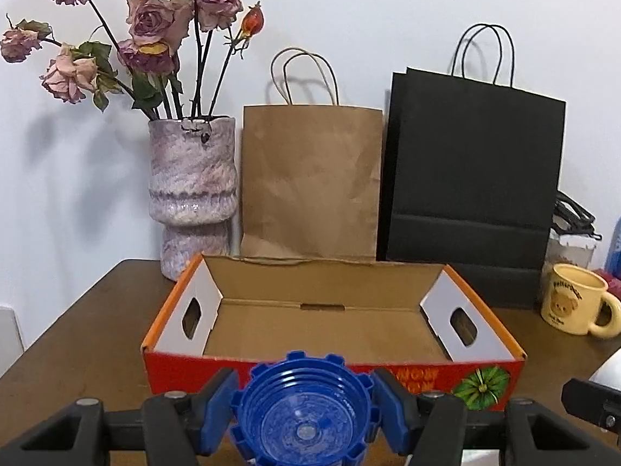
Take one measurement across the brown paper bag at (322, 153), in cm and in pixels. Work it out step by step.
Actual span ≈ 20.8 cm
Opposite edges: (241, 151), (380, 156)
Apparent span = √((380 − 241)² + (156 − 151)²) = 139 px
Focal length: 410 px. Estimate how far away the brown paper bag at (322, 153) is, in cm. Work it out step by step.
Depth = focal length × actual span / apparent span = 410 × 20.8 / 139 = 61.4 cm
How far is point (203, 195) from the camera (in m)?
0.532
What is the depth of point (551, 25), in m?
0.503
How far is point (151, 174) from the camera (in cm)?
53.2
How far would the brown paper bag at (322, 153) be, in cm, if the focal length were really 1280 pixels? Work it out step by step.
Depth = focal length × actual span / apparent span = 1280 × 20.8 / 139 = 191.5 cm
